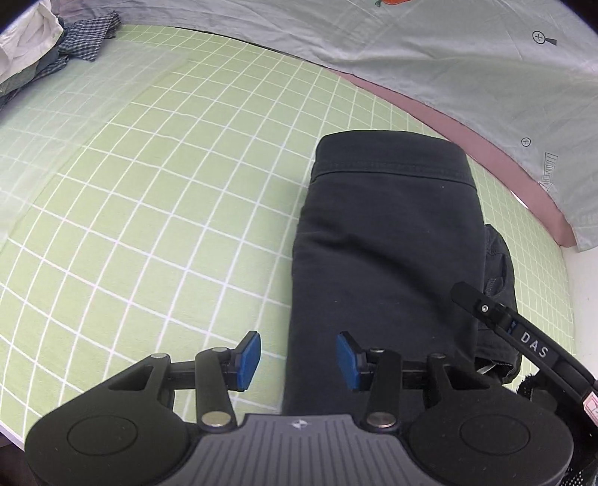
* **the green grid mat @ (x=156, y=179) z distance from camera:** 255 mm
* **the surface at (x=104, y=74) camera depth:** 279 mm
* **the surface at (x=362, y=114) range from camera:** 413 mm
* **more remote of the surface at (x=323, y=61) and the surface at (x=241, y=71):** The surface at (x=323, y=61)
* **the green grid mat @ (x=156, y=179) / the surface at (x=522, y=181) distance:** 799 mm
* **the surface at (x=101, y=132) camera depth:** 250 mm
